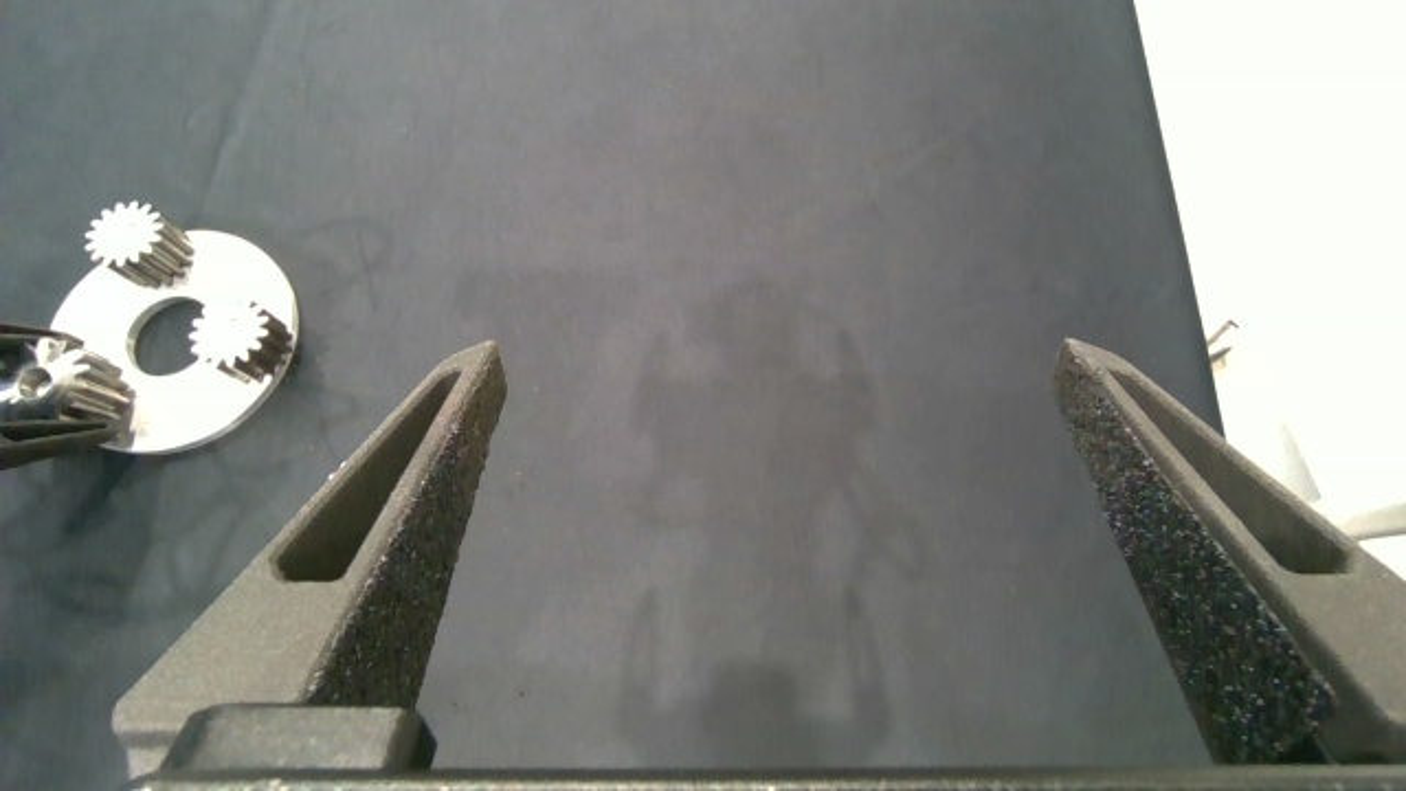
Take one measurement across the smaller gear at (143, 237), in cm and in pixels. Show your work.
Physical size ~ 4.0 cm
Opposite edges: (124, 275), (157, 213)
Apparent size = sqrt((157 - 124)**2 + (275 - 213)**2) = 70 px
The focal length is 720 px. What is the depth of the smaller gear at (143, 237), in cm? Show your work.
Depth = focal length * physical size / apparent size = 720 * 4.0 / 70 = 41.1 cm
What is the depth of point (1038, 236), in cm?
44.1
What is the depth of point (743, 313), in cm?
42.5
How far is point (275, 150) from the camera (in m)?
0.465
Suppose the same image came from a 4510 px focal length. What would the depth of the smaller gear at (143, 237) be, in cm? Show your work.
Depth = focal length * physical size / apparent size = 4510 * 4.0 / 70 = 257.7 cm
